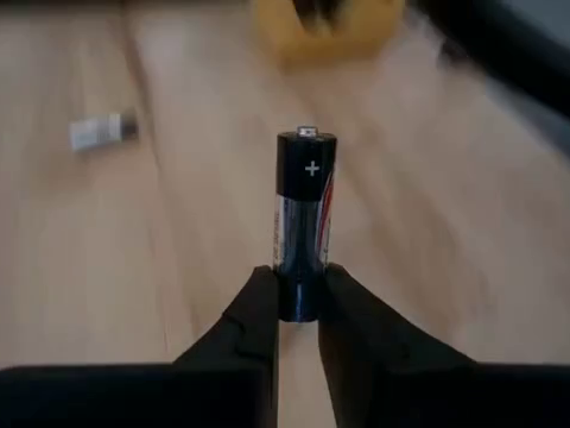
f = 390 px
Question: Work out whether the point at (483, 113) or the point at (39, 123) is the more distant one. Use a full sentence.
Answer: Ranking the point at (483, 113) and the point at (39, 123) by depth, the farther comes out as the point at (483, 113).

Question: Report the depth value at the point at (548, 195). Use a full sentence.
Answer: Looking through the camera, the point at (548, 195) is about 31.1 cm away.

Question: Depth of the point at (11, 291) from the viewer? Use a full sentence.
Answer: As far as I can tell, the point at (11, 291) is 20.4 cm from the camera.

